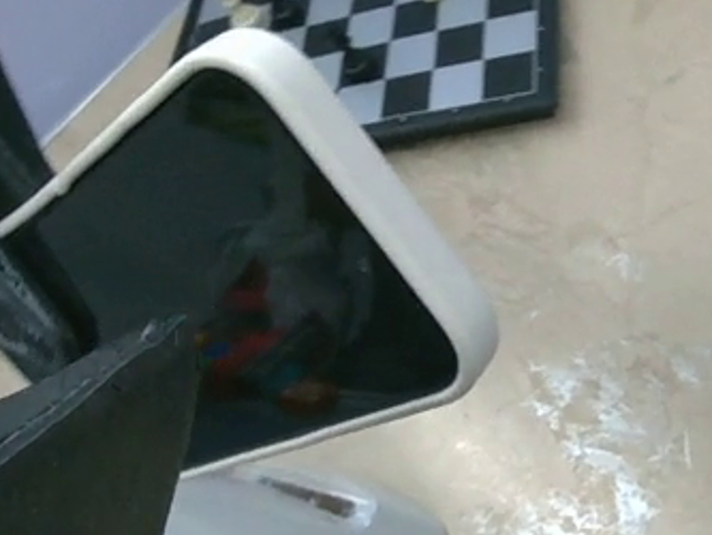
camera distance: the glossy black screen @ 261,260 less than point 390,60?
yes
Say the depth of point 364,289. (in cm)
about 16.6 centimeters
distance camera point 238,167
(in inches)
about 6.5 inches
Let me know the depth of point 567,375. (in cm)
about 48.9 centimeters
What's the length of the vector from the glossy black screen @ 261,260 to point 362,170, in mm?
about 33 millimeters
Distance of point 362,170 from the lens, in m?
about 0.155 meters
